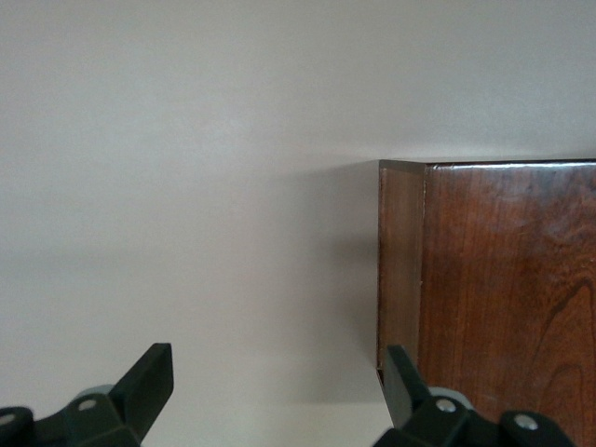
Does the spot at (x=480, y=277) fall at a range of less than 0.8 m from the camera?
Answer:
Yes.
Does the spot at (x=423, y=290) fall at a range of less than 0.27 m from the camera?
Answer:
No.
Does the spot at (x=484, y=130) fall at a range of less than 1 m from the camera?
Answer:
Yes.
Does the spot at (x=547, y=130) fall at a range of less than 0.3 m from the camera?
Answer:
No.
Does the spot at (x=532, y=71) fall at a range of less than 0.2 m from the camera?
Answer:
No.
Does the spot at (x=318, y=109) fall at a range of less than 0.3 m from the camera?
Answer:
No.
